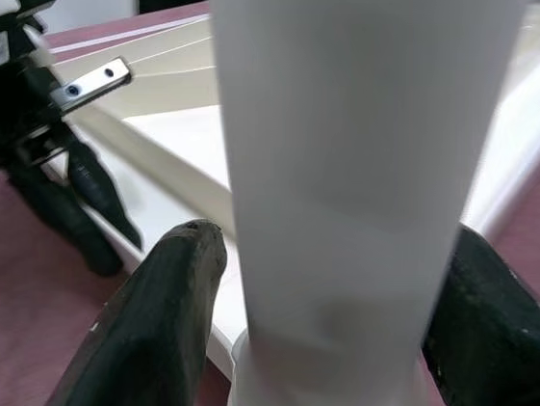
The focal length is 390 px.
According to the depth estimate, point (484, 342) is 5.9 centimetres from the camera.
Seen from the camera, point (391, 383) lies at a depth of 7.1 centimetres.
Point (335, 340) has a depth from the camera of 6.5 centimetres.
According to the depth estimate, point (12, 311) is 19.5 centimetres from the camera.
